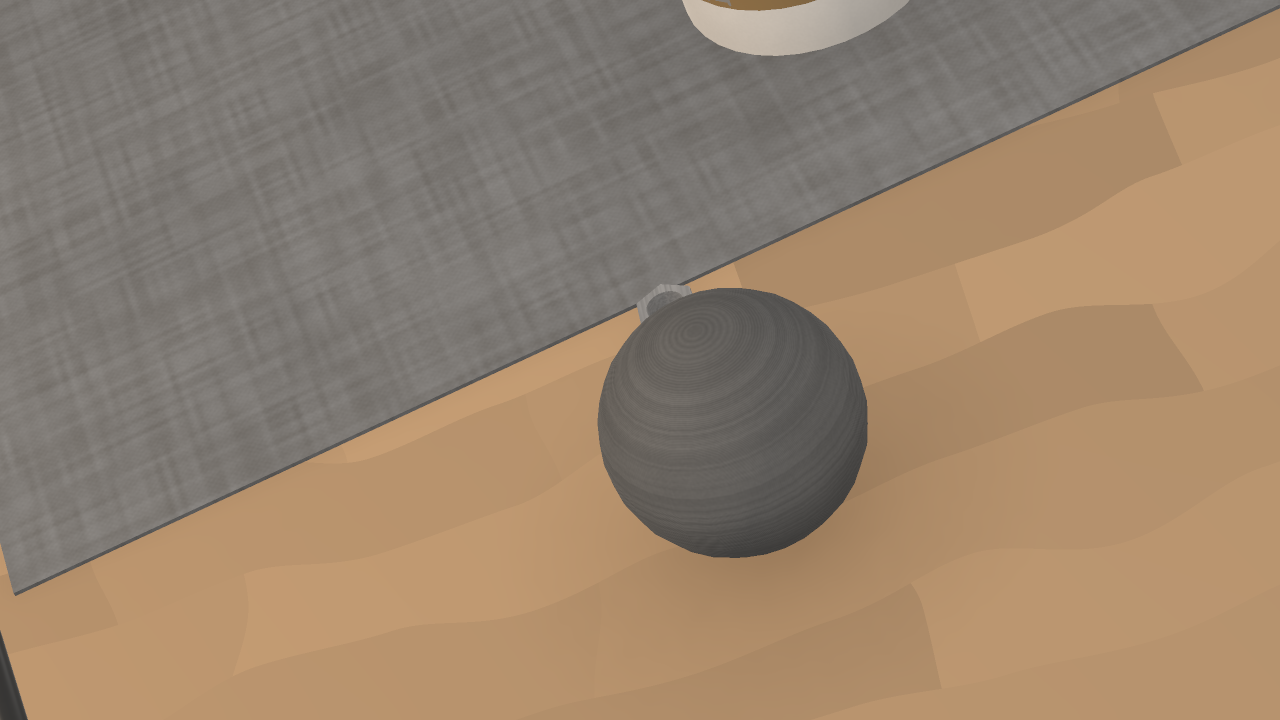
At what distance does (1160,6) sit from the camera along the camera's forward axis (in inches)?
33.22

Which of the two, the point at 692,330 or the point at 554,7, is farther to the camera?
the point at 554,7

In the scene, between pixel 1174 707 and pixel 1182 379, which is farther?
pixel 1182 379

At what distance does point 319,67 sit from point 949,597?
26.6cm

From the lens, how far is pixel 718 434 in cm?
72.5

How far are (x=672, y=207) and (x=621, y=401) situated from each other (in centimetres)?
11.9

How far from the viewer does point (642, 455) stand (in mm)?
733

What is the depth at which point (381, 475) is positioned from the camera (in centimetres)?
81.6

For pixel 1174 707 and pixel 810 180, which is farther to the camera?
pixel 810 180

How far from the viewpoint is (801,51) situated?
87.1 cm

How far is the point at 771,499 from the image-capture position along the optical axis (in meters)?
0.730

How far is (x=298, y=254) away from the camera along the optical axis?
877 mm

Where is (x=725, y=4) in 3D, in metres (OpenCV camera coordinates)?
(0.021, -0.086, 0.867)

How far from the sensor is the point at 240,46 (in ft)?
3.089

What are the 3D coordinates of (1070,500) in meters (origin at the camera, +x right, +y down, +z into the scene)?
(0.090, 0.029, 0.749)

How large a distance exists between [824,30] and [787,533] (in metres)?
0.171

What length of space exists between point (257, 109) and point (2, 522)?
139 mm
